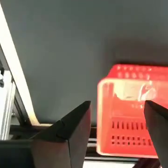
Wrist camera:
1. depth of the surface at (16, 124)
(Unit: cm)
Approximately 24.7 centimeters
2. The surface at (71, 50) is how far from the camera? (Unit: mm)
Approximately 182 millimeters
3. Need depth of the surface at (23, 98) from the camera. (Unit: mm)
Approximately 237 millimeters
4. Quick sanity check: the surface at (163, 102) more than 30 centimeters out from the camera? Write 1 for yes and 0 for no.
0
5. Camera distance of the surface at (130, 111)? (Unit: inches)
Approximately 8.5 inches
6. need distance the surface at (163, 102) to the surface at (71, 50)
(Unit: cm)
Approximately 13.9 centimeters
